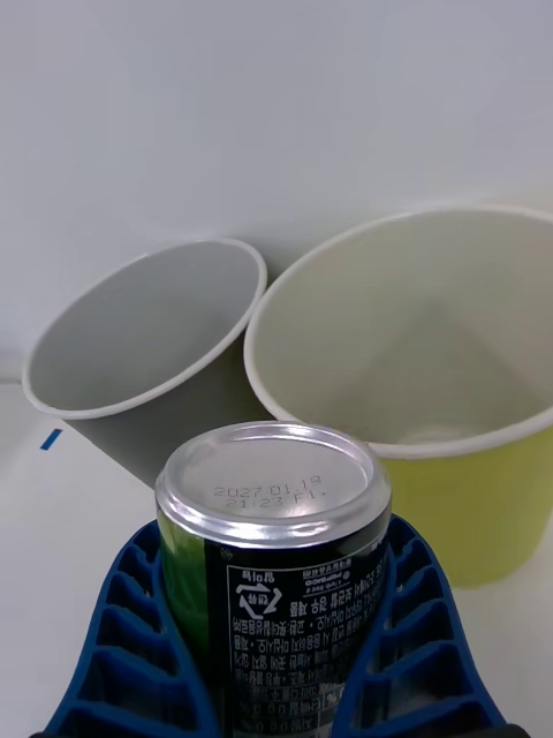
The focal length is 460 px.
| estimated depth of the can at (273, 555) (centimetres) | 8.5 |
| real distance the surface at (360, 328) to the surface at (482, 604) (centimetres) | 23.4 |
